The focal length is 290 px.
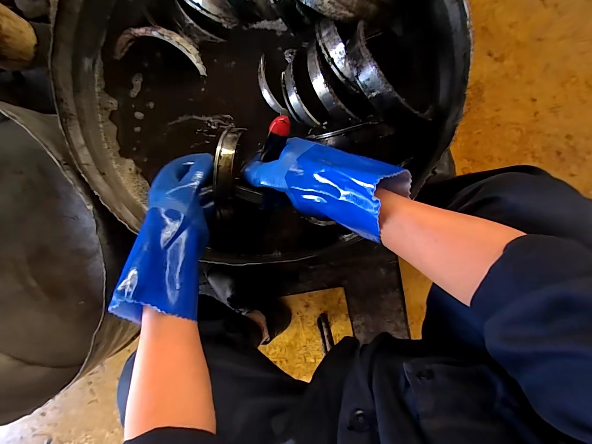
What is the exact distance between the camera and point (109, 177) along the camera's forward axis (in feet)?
1.62

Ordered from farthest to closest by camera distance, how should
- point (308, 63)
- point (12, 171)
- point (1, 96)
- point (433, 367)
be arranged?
point (1, 96) > point (12, 171) > point (308, 63) > point (433, 367)

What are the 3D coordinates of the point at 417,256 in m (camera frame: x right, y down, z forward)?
(0.119, 0.034, 0.287)

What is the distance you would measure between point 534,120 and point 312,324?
79.5 cm

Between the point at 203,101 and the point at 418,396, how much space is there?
511 mm

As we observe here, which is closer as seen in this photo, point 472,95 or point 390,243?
point 390,243

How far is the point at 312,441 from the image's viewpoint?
29.4 cm

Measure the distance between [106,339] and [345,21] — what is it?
0.65 m

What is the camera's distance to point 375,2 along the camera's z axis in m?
0.41

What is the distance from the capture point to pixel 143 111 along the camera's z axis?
511 mm

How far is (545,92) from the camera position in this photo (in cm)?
72.2

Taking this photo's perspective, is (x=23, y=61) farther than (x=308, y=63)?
Yes

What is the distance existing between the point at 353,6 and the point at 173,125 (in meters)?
0.34

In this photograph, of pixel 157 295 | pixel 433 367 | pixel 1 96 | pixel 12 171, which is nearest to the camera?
pixel 433 367

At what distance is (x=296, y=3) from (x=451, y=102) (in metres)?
0.27

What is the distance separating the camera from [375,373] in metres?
0.32

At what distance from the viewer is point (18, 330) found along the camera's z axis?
728 mm

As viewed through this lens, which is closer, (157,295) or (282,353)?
(157,295)

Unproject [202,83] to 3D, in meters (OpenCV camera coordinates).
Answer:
(-0.159, -0.236, 0.496)

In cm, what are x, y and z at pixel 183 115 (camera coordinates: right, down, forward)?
(-19.5, -18.5, 50.6)

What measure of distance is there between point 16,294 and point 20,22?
0.67m

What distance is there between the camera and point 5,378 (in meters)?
0.68

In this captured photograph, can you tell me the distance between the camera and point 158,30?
0.47m
